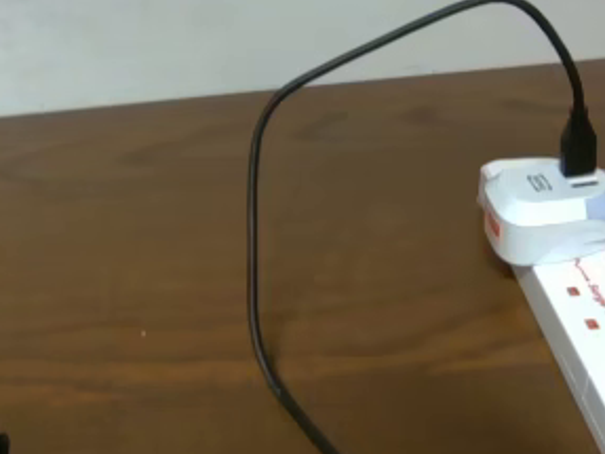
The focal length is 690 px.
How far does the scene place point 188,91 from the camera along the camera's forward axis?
1.986 feet

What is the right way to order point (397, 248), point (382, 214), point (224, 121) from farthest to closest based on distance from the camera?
point (224, 121) → point (382, 214) → point (397, 248)

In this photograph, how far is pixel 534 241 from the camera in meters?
0.334

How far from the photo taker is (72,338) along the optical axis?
0.364m

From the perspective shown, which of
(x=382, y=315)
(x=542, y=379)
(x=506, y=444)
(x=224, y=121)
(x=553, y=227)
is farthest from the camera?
(x=224, y=121)

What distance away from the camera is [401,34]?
58.0cm

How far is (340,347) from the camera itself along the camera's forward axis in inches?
13.28

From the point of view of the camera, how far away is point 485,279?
364mm

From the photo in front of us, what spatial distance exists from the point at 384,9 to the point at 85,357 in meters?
0.380

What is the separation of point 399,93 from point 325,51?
0.247ft

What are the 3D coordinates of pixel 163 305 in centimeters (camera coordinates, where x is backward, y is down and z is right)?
(-37.8, 4.2, -7.6)

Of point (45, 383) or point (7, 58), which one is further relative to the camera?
point (7, 58)

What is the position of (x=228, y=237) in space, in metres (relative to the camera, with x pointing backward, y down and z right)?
(-0.423, 0.006, -0.045)

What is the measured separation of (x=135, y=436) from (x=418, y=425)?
0.123 m

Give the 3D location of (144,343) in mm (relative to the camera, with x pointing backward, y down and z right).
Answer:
(-354, 59, -81)

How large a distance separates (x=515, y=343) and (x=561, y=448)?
2.33 inches

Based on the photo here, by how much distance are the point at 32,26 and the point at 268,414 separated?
1.386 feet

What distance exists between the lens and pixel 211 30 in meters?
0.575

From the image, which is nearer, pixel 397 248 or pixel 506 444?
pixel 506 444

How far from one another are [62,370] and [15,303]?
71 mm

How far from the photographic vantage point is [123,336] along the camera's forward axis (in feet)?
1.185

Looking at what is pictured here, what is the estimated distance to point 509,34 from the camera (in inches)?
23.36

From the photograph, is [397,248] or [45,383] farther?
[397,248]
